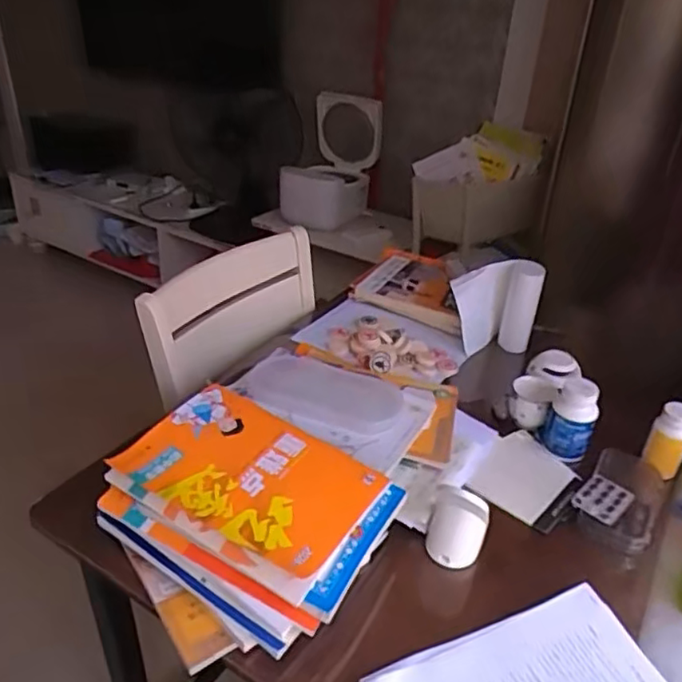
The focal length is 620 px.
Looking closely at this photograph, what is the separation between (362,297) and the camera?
1231 millimetres

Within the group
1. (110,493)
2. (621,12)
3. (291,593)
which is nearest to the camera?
(291,593)

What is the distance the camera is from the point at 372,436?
2.770ft

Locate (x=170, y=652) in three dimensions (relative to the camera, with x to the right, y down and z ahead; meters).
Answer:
(-0.293, 0.537, 1.071)

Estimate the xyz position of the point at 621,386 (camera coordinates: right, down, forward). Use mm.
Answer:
(648, 106, 1438)

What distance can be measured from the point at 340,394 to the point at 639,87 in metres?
1.081

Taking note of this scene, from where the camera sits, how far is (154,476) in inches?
27.89

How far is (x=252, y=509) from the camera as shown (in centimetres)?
67.9

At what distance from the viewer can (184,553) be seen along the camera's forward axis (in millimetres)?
676

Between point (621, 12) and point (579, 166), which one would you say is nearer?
point (621, 12)

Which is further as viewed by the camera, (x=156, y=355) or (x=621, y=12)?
(x=621, y=12)

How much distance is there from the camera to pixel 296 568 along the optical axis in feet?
2.032

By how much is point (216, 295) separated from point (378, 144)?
122.9cm

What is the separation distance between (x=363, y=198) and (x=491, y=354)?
4.183 feet

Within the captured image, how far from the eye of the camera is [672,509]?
34.21 inches

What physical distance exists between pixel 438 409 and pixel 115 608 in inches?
27.51

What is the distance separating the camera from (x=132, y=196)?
8.895 feet

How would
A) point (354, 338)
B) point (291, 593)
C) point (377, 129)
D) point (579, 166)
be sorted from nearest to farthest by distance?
point (291, 593), point (354, 338), point (579, 166), point (377, 129)

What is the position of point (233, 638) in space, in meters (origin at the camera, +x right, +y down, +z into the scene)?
(-0.110, 0.303, 0.635)

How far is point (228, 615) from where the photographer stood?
2.140ft

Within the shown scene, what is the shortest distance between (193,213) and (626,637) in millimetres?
2180

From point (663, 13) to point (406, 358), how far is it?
0.969 meters

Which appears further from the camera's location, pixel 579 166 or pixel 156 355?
pixel 579 166
